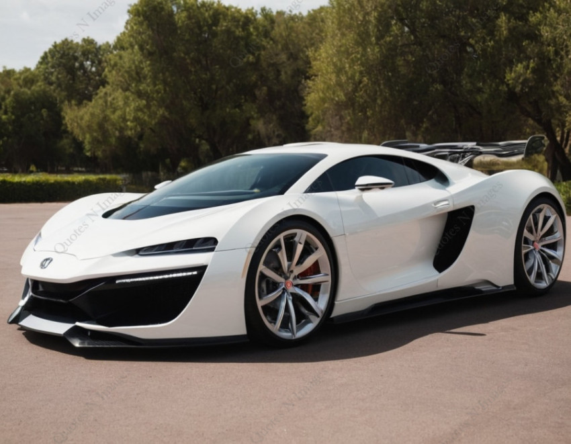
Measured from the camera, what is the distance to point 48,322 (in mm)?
4664

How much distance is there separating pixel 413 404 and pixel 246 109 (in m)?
41.9

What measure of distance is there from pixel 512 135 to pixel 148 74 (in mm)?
21498

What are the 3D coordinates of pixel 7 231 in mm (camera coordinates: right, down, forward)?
(-5304, 179, 13891)

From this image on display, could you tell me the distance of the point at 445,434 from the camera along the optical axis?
10.6 ft

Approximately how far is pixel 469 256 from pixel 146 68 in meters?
39.3

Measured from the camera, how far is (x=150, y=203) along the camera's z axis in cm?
546

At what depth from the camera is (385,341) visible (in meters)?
5.02

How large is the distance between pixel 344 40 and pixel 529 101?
7.84m

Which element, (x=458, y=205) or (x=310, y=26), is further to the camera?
(x=310, y=26)

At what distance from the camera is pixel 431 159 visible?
627 cm

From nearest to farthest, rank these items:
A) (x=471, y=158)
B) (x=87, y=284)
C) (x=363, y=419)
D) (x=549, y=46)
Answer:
(x=363, y=419)
(x=87, y=284)
(x=471, y=158)
(x=549, y=46)

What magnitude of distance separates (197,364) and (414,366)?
4.30ft

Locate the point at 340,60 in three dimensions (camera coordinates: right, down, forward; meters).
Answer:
(2.31, -6.73, 30.44)

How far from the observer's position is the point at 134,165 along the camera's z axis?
61156 millimetres

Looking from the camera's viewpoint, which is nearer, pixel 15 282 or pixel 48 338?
pixel 48 338

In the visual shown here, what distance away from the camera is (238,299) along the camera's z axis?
177 inches

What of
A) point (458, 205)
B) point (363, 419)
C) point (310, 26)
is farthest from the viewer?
point (310, 26)

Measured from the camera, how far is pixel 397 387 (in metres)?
3.94

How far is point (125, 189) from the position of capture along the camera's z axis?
120 feet

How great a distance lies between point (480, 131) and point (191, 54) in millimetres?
19366

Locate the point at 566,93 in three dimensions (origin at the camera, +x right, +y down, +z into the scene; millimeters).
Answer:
(9282, -4258, 24078)

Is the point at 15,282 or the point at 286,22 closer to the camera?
the point at 15,282
